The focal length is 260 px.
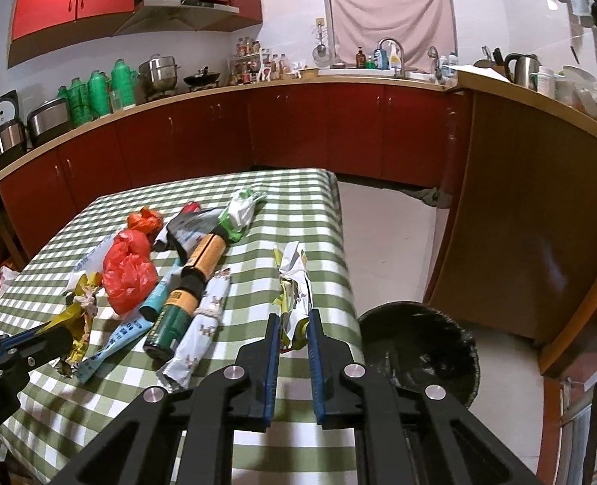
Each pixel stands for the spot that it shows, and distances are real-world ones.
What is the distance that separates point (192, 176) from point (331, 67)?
1.492 meters

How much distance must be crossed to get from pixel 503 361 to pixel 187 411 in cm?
98.4

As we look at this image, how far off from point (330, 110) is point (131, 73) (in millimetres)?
1303

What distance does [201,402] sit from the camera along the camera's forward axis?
6.0 centimetres

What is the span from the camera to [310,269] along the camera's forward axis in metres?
0.223

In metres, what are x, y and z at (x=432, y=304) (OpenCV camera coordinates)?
(0.436, 0.195, 0.761)

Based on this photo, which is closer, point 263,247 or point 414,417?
point 414,417

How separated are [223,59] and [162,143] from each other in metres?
1.350

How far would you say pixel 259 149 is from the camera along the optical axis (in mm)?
2037

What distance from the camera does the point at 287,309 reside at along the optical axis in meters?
0.121

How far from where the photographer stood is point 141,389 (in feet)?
0.418

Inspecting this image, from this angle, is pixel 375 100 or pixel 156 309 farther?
pixel 375 100

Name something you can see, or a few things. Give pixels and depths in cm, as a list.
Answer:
- white-and-yellow crumpled wrapper [294,285]: 13.2 cm
- black-lined trash bin [422,345]: 41.5 cm
- patterned paper roll [199,333]: 15.2 cm

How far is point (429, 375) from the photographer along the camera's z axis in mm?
389

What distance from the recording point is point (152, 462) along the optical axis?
39 mm

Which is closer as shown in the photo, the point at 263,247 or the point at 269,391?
the point at 269,391

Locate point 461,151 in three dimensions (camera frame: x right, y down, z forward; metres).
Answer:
(0.409, -0.236, 0.544)

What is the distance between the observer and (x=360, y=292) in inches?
38.42
